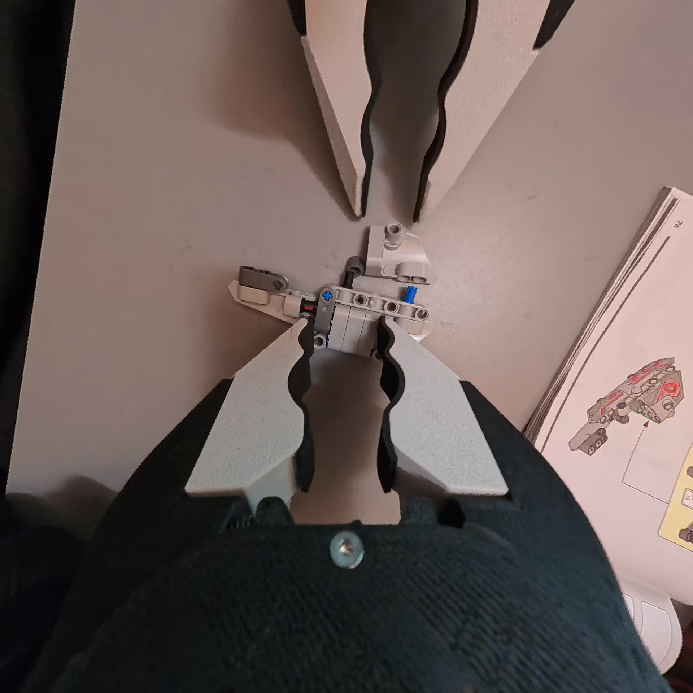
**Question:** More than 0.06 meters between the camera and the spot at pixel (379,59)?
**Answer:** Yes

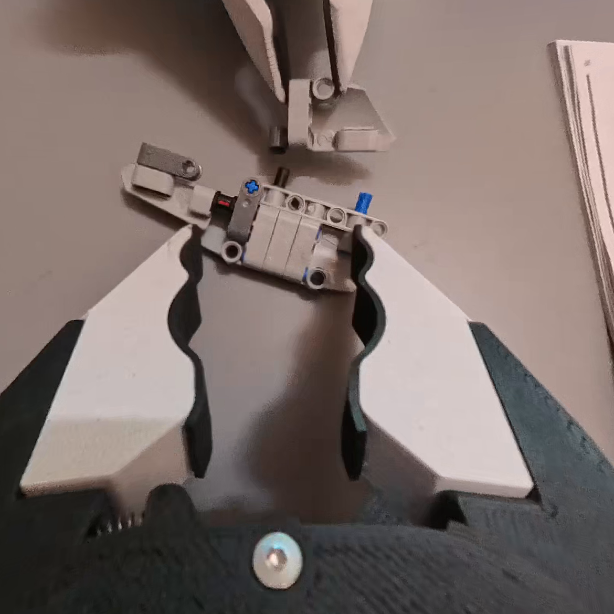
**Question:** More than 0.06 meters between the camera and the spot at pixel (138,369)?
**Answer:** Yes

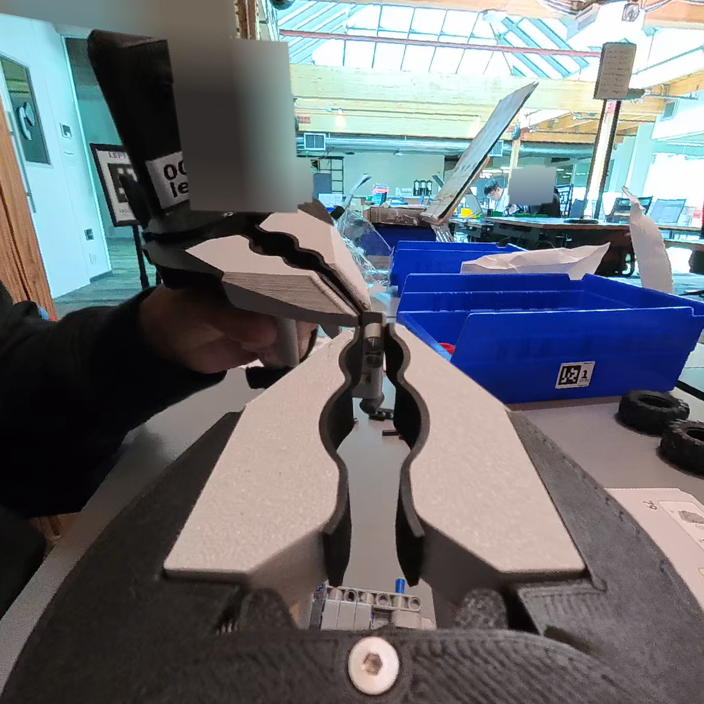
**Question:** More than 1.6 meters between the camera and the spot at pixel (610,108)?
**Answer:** Yes

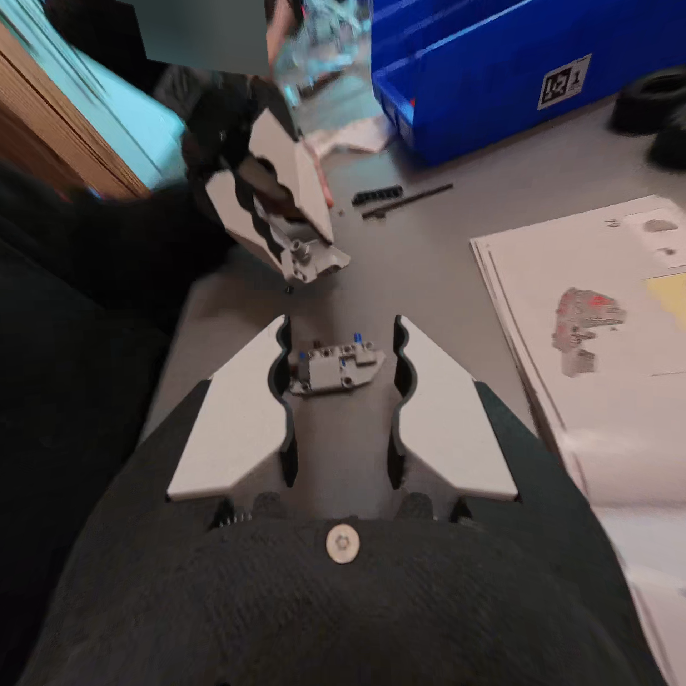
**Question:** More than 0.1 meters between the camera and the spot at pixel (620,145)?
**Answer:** Yes

